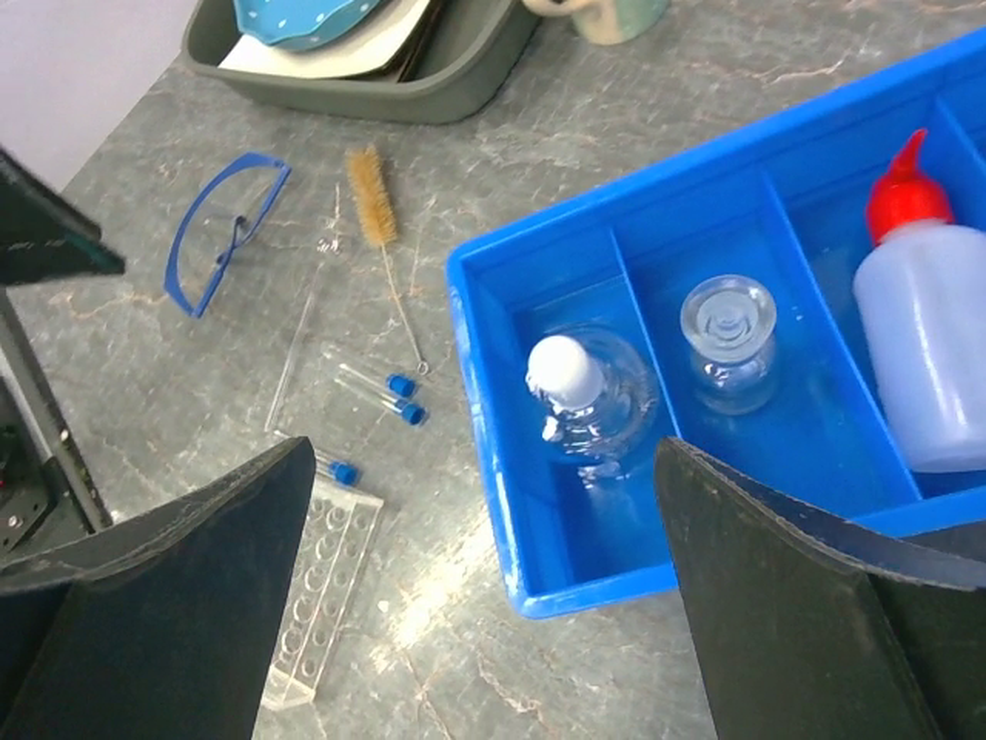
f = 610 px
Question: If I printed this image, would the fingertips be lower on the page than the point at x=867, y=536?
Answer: No.

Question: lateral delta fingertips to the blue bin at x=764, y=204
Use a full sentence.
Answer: The side-to-side move that centers the gripper on the blue bin is 15.3 cm right.

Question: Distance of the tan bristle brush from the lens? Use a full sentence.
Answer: Measured from the camera, the tan bristle brush is 46.2 cm away.

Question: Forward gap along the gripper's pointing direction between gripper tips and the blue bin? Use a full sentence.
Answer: Looking down the gripper's axis, the fingertips are behind the blue bin by 19.9 cm.

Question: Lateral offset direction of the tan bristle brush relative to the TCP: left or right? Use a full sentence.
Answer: With respect to the fingers, the tan bristle brush is located on the left.

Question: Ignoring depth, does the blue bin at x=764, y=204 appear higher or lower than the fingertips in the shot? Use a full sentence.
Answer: In the shot, the blue bin at x=764, y=204 appears higher than the fingertips.

